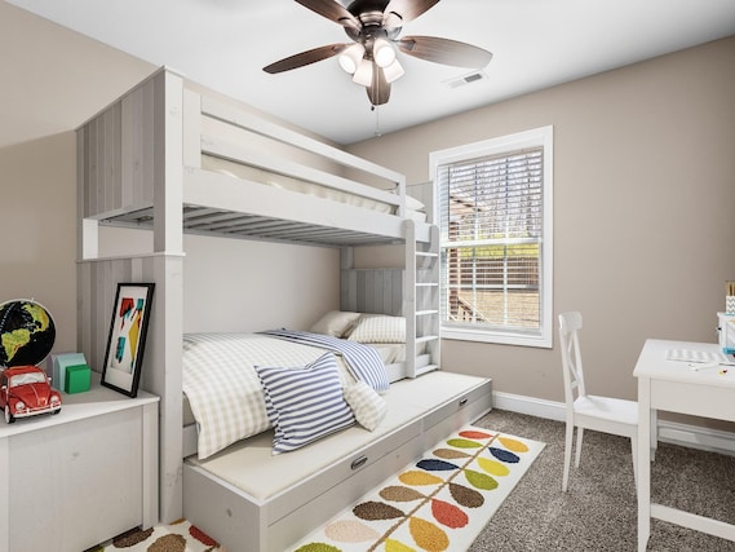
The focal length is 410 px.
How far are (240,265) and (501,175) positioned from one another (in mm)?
2297

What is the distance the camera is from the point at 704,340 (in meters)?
2.49

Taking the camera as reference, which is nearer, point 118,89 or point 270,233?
point 118,89

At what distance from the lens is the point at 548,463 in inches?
92.7

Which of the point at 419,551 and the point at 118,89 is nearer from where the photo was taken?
the point at 419,551

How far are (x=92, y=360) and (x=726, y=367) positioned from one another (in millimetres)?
3001

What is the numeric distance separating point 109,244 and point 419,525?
94.4 inches

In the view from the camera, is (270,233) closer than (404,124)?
Yes

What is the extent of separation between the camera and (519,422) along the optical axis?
305 centimetres

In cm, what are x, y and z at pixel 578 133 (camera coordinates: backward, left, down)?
(-297, -155, -105)

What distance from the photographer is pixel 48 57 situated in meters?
2.36

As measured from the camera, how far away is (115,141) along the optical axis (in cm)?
207

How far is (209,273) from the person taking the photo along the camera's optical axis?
10.2 feet

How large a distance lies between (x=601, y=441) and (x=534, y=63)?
256 cm

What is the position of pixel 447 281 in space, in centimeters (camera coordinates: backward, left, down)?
(-378, -75, 5)

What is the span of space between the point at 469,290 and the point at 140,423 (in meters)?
2.74

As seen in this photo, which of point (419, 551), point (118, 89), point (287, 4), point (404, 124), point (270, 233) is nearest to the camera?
point (419, 551)

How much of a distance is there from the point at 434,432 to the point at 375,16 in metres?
2.34

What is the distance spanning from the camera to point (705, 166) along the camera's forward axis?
2491mm

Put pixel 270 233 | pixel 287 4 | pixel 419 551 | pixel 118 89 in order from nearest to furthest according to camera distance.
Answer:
pixel 419 551, pixel 287 4, pixel 118 89, pixel 270 233

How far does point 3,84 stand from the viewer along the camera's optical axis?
221cm

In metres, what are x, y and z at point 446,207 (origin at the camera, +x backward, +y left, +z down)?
(-3.75, -0.73, -0.63)

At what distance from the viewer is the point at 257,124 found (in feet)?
6.90
